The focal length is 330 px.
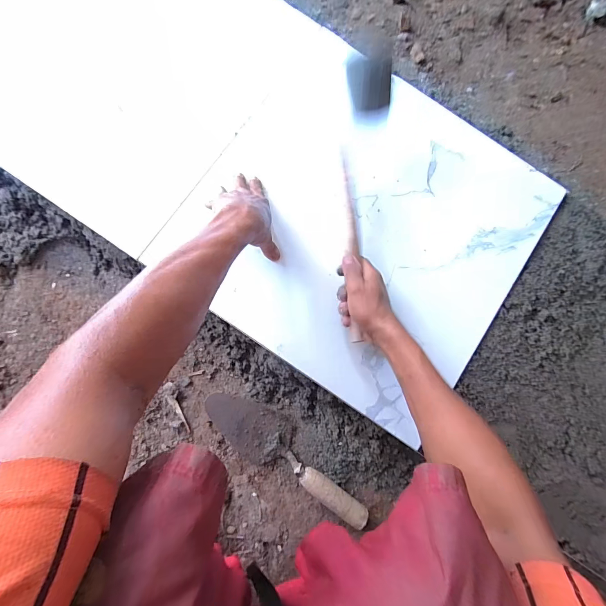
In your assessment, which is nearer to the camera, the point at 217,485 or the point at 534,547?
the point at 217,485

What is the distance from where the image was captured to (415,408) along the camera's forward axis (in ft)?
1.200

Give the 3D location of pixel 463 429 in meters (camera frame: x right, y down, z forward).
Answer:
(0.160, 0.126, 0.325)

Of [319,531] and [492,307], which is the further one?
[492,307]

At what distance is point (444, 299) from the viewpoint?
509 mm

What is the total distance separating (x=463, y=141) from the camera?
1.774ft

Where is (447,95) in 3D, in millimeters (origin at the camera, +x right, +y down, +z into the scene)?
(284, -407, 639)

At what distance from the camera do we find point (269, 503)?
0.517 metres

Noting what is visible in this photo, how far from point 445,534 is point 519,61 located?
867mm

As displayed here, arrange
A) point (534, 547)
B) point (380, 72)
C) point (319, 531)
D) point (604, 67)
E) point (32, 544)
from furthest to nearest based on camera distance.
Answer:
point (604, 67) → point (380, 72) → point (319, 531) → point (534, 547) → point (32, 544)

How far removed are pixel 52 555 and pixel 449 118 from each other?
66.6 cm

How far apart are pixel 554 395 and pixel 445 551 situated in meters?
0.447

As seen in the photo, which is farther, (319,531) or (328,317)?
(328,317)

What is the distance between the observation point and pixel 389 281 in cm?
51.0

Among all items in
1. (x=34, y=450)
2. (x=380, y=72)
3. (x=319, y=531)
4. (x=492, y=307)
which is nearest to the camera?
(x=34, y=450)

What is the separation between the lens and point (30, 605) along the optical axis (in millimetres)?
115

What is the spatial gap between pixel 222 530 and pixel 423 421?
0.373 metres

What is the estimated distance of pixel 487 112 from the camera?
25.18 inches

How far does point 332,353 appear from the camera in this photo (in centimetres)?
49.3

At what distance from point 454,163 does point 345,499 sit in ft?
1.841

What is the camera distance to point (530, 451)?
50.1 centimetres

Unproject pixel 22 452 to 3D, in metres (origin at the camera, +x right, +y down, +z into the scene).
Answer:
(-0.124, 0.066, 0.144)

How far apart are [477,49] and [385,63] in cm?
41.9
